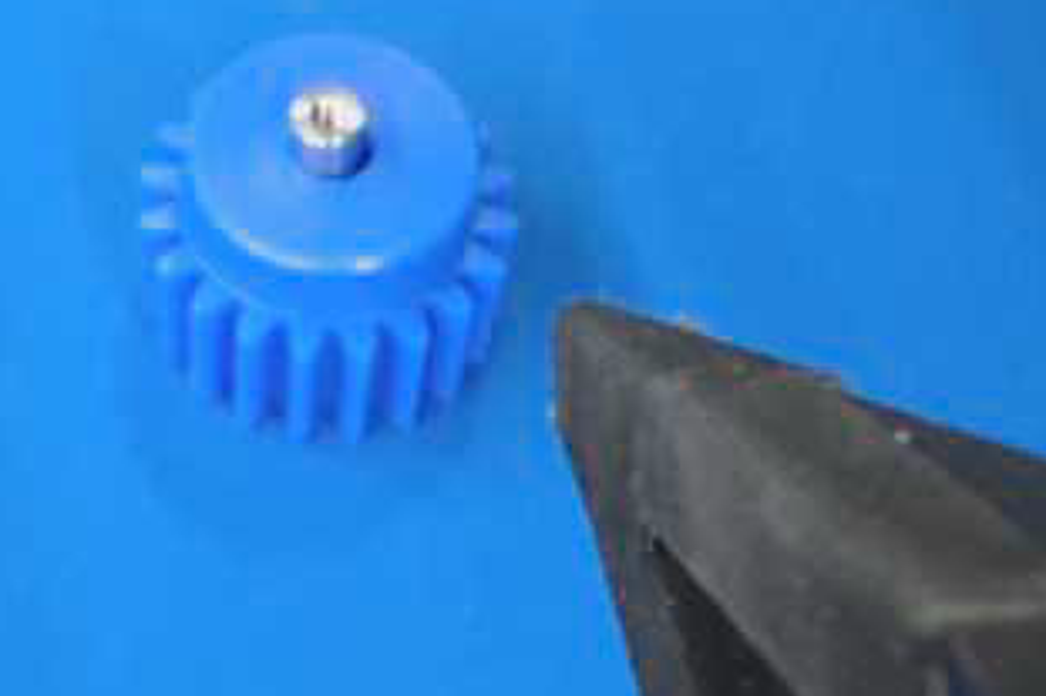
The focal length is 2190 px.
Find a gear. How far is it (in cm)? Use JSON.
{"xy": [327, 226], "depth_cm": 34.8}
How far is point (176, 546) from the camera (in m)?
0.364
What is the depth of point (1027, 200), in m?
0.405
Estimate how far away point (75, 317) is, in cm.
38.9
